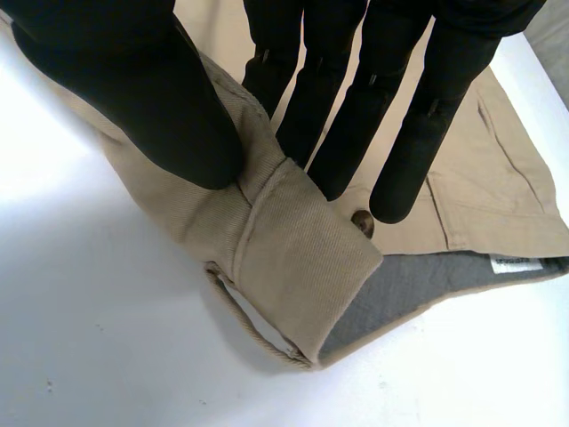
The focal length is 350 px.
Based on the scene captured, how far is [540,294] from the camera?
0.29 metres

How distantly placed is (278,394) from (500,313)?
19.2 centimetres

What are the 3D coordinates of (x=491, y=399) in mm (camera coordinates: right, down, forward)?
(136, 123, 225)

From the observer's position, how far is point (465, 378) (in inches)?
8.74

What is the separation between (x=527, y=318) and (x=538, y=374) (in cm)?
4.1

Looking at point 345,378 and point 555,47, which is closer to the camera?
point 345,378

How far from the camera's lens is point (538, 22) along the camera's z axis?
58.5 cm

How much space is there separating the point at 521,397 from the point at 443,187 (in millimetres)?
158

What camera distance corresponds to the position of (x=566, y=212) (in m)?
0.42

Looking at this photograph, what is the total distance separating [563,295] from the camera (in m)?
0.31

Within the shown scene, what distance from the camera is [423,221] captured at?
0.26 meters

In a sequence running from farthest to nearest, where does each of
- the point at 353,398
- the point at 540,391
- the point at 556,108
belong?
the point at 556,108 → the point at 540,391 → the point at 353,398

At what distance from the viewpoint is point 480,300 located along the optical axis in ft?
0.84

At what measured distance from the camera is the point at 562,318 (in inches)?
11.68

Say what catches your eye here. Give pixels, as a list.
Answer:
- button [362,224]
- lifted waistband [293,259]

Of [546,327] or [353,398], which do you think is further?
[546,327]

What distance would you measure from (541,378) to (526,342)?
26mm

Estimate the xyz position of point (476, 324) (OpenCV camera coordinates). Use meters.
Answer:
(0.137, 0.080, 0.245)
